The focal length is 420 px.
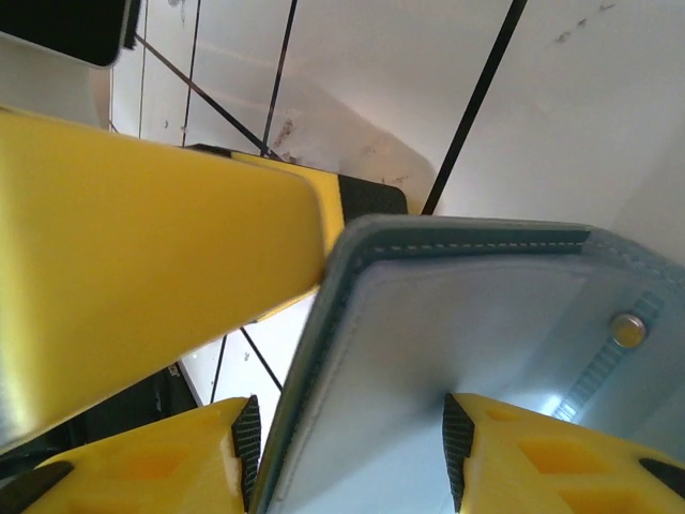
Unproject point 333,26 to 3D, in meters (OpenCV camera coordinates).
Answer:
(-0.003, -0.085, 0.153)

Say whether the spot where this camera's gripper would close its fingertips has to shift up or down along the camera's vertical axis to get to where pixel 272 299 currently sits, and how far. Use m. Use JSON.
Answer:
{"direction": "up", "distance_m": 0.030}

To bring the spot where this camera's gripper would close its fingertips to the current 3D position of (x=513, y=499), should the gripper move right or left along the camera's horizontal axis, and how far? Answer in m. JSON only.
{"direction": "right", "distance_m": 0.022}

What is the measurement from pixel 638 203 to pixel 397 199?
0.058 m

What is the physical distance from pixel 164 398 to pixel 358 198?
279mm

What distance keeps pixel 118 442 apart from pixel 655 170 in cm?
11.1

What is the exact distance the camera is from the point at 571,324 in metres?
0.095

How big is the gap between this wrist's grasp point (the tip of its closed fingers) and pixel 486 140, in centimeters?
7.7

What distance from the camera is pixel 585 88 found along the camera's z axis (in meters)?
0.091

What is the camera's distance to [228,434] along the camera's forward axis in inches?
2.96

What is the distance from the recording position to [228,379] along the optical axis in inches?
10.38

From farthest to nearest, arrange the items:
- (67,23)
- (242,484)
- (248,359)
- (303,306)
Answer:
(248,359), (303,306), (67,23), (242,484)

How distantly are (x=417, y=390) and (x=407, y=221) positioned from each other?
42 mm

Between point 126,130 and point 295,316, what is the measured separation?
0.301m

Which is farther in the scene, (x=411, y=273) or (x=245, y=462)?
(x=245, y=462)

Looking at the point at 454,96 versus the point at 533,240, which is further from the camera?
the point at 454,96

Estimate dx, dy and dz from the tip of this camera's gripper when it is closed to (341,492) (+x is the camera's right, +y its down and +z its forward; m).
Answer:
(-0.002, 0.019, 0.003)

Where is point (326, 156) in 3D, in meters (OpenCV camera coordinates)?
(-0.006, -0.040, 0.164)

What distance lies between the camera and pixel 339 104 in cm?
15.4

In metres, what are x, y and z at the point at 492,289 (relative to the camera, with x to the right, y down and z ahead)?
(0.028, 0.005, 0.078)

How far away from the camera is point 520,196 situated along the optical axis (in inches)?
4.15

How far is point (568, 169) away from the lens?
0.315 ft

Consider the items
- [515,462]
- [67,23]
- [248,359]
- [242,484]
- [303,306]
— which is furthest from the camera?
[248,359]

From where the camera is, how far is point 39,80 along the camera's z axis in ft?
0.369

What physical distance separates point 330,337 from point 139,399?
1.029 ft

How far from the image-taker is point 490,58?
0.352 ft

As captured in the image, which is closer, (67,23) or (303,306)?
(67,23)
